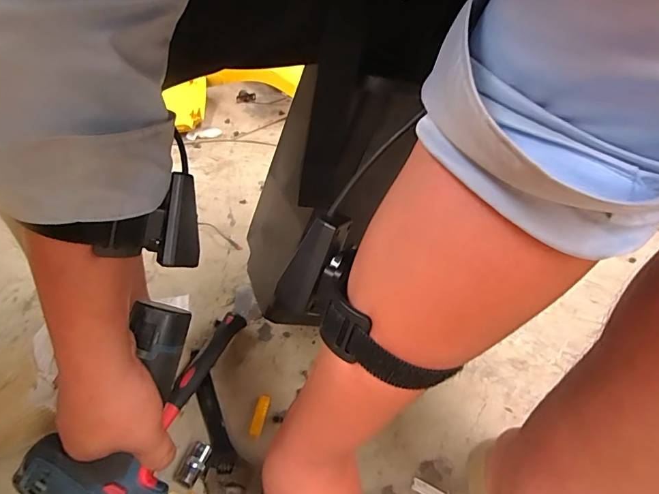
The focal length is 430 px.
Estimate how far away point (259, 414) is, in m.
0.48
